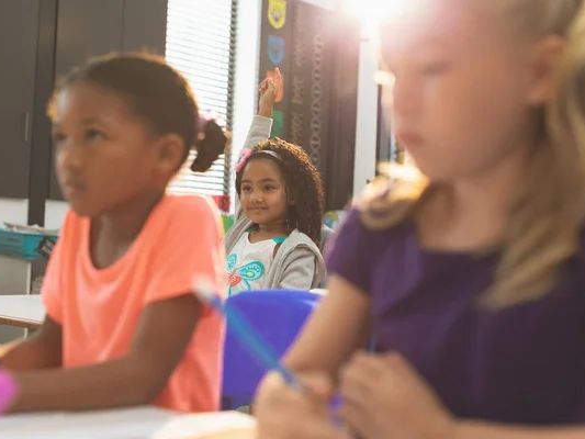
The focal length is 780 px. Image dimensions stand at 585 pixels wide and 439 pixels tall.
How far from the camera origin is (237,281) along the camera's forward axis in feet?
7.89

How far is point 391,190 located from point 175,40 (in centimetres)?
478

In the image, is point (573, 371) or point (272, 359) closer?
point (272, 359)

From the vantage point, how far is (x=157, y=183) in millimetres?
941

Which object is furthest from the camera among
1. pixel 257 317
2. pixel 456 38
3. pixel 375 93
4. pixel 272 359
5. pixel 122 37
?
pixel 375 93

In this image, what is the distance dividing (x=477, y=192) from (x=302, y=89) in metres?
5.56

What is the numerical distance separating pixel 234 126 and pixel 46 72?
1.71 metres

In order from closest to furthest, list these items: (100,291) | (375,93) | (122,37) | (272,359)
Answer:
1. (272,359)
2. (100,291)
3. (122,37)
4. (375,93)

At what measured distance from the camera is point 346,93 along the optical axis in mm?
6524

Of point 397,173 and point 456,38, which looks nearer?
point 456,38

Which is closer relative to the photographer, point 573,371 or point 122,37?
point 573,371

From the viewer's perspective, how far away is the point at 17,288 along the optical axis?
163 inches

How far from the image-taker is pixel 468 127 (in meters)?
0.60

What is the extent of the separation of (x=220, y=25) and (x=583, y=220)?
17.4 feet

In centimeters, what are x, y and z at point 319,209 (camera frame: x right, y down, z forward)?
(9, -4, 261)

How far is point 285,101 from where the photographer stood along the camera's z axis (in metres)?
6.03

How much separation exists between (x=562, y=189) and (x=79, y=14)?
14.2ft

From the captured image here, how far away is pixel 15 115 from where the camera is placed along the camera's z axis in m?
4.30

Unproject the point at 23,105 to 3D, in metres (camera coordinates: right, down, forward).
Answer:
(-1.50, -0.63, 4.34)

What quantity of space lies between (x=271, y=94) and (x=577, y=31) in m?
2.09

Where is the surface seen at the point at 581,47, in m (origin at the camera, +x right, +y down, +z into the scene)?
(0.23, -0.14, 0.62)

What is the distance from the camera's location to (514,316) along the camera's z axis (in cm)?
61

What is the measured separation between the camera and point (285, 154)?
260cm
